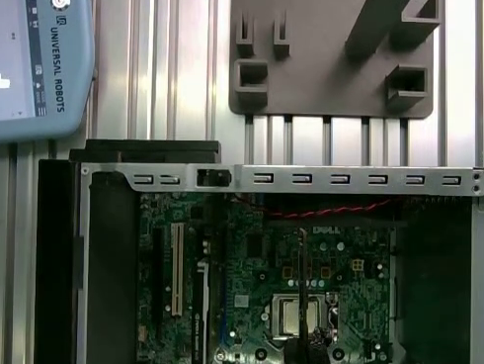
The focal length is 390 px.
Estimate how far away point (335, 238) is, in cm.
38.2
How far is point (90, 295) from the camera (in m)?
0.23
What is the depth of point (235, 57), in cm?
39.4
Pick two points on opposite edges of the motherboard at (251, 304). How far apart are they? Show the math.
Actual span ≈ 24.2 cm
Opposite edges: (138, 300), (388, 309)
Span in pixels = √((388 - 138)² + (309 - 300)²) = 250 px
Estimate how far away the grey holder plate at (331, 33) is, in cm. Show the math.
Actual span ≈ 20.2 cm
Opposite edges: (232, 34), (431, 38)
Span in pixels = √((431 - 232)² + (38 - 34)²) = 199 px
Depth = focal length · actual span / span in pixels = 390 · 20.2 / 199 = 39.6 cm
